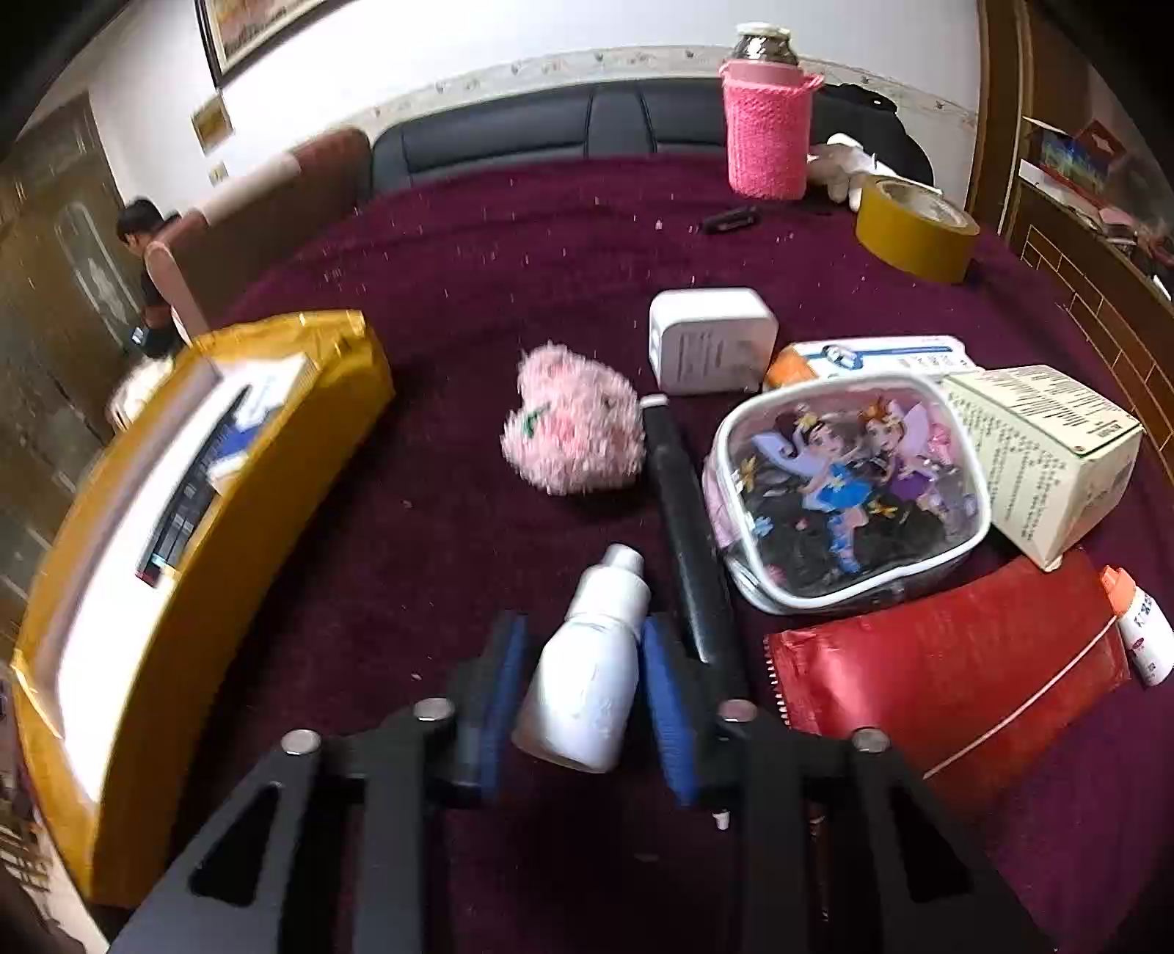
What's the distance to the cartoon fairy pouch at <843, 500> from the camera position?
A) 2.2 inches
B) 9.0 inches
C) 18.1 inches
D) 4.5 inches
D
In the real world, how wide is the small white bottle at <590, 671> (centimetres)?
2.3 centimetres
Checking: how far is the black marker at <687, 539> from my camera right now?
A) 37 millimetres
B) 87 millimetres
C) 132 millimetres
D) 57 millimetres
C
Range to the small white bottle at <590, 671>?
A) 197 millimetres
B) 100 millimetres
B
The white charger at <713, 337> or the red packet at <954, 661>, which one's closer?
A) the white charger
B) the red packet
B
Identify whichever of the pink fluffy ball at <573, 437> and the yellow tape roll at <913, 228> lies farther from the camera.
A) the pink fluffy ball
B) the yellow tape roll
B
